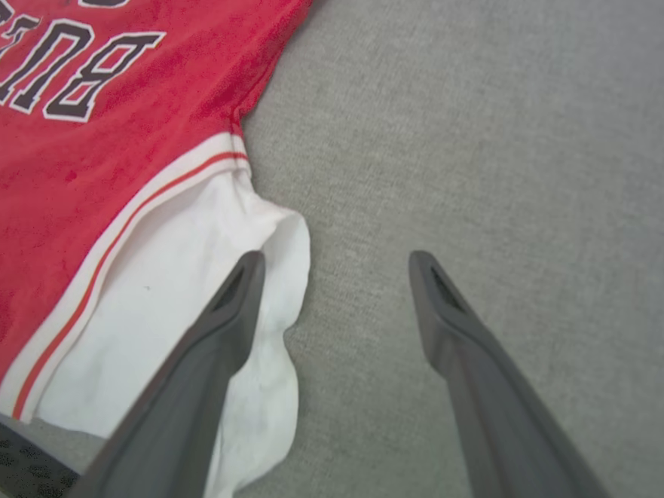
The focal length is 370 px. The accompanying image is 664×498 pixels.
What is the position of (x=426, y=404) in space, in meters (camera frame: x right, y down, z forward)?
(0.039, 0.065, 0.156)

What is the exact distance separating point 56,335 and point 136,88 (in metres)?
0.13

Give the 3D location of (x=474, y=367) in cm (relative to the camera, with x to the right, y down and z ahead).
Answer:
(2.8, 2.3, 7.3)

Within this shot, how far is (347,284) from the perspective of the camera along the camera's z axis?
6.63 inches

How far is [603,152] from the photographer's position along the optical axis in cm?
18.2

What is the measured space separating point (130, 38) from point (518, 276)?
9.47 inches

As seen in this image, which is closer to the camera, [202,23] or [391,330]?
[391,330]

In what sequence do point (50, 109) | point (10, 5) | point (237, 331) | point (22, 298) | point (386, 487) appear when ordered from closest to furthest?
point (237, 331) → point (386, 487) → point (22, 298) → point (50, 109) → point (10, 5)

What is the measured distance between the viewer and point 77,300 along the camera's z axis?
0.562 feet

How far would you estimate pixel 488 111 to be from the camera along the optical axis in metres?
0.19

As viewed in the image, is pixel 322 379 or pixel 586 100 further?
pixel 586 100

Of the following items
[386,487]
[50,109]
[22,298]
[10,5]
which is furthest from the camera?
[10,5]

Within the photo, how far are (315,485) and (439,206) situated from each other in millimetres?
133

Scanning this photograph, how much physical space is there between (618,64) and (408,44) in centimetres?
11.8

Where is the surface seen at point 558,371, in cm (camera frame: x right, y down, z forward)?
(9.6, 5.2, 15.7)

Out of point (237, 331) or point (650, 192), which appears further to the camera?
point (650, 192)

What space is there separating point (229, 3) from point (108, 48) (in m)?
0.07

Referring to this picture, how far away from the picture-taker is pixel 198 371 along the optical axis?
0.237 ft

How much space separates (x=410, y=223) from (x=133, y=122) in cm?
14.9

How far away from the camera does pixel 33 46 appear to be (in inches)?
8.14

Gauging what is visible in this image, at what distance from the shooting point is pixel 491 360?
73 millimetres

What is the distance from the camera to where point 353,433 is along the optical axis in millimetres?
156

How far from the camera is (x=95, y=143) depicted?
18.5cm
